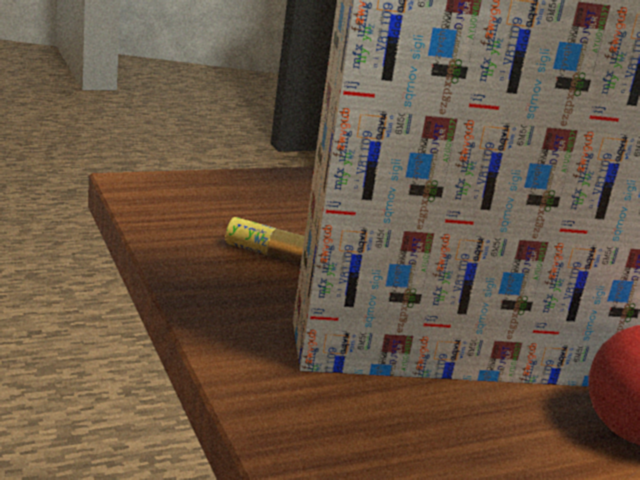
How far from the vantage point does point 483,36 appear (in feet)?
1.39

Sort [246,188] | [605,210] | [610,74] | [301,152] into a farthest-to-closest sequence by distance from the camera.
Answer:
[301,152], [246,188], [605,210], [610,74]

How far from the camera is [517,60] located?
431 mm

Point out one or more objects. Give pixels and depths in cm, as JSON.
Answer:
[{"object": "battery", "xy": [265, 240], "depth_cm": 60.1}]

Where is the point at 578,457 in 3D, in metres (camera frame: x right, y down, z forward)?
(0.126, 0.106, 0.458)

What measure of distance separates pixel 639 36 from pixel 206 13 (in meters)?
3.73

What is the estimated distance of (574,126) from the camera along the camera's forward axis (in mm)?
448

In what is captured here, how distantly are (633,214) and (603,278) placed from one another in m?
0.04

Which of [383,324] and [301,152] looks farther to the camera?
[301,152]

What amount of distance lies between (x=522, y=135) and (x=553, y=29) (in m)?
0.05

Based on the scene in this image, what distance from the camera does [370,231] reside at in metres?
0.46

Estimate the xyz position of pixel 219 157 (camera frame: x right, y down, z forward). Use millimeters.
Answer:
(-333, -274, 3114)

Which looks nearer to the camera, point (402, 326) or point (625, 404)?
point (625, 404)

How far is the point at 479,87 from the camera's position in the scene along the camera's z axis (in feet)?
1.43

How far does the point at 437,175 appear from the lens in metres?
0.45

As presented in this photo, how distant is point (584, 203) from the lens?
0.47 m

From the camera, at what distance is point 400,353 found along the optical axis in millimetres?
495

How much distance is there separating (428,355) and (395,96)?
145 millimetres
